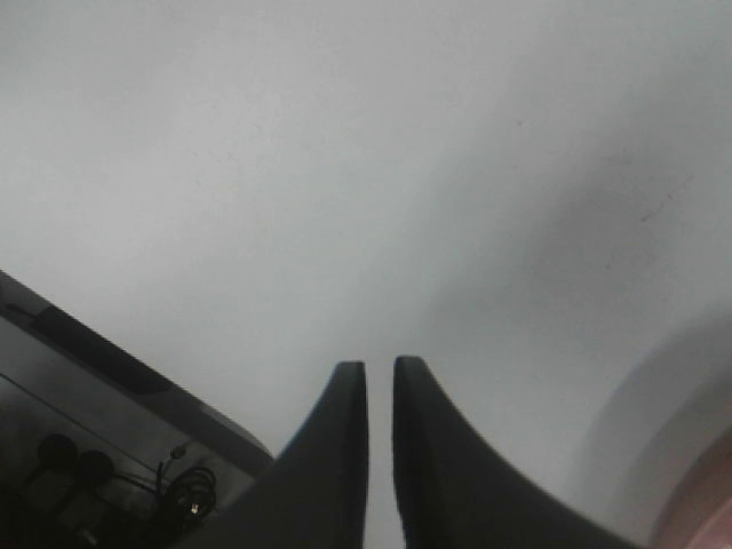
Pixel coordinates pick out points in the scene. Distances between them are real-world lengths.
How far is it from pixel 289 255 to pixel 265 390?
5.7cm

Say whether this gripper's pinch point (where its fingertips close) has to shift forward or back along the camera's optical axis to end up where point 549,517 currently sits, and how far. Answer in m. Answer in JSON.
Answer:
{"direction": "back", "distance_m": 0.053}

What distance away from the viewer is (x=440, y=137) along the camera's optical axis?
8.21 inches

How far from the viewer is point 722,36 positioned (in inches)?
7.78

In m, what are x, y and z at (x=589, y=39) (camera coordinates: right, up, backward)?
(0.077, 0.074, -0.200)

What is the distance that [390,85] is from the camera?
205 millimetres

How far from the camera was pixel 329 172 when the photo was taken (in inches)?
8.42

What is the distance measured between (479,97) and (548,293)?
7.7 centimetres

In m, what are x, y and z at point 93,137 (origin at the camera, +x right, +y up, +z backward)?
(-0.103, 0.044, -0.217)

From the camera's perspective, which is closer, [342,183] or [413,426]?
[413,426]

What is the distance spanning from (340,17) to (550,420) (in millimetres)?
172

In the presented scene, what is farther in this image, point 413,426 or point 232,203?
point 232,203

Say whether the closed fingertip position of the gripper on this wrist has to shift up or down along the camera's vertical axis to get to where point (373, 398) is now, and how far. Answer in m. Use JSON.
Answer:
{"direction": "down", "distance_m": 0.027}

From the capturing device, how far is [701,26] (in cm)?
19.7

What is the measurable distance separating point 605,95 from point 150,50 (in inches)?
6.43

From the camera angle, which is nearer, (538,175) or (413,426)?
(413,426)

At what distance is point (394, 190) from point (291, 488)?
15.4 cm

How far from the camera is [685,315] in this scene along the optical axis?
8.57 inches

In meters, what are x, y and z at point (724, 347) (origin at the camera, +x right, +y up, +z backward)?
(0.136, -0.036, -0.220)

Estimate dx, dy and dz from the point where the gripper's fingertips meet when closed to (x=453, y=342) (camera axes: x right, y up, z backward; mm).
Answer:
(34, -3, -103)

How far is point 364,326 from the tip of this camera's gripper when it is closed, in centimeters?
10.5

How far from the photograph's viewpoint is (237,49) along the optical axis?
0.673ft

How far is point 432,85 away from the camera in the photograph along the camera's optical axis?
204mm

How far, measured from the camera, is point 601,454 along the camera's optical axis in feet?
0.755

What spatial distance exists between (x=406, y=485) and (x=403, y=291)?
0.129 meters
